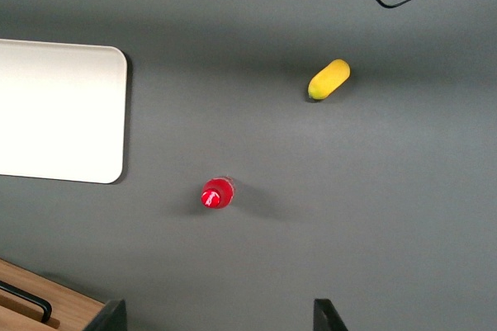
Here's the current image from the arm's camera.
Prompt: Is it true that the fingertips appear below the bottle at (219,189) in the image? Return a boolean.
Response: True.

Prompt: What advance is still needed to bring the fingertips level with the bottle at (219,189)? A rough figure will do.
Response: The bottle at (219,189) is 33 cm ahead.

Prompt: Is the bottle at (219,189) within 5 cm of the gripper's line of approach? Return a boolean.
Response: true

